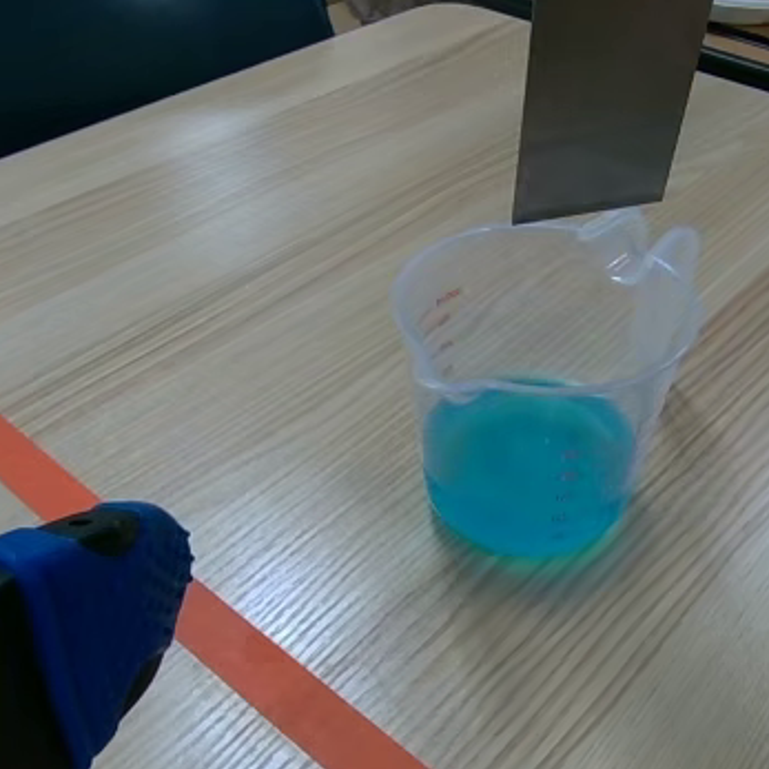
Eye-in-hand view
**Question:** Estimate the blue liquid at (526, 468)'s real width, not how big it looks in the image. Measure in inches. A rough figure will do. Number only.
**Answer:** 3

**Question:** Is the blue liquid at (526, 468) or the blue-liquid cup at (550, 331) the nearer one?
**Answer:** blue liquid

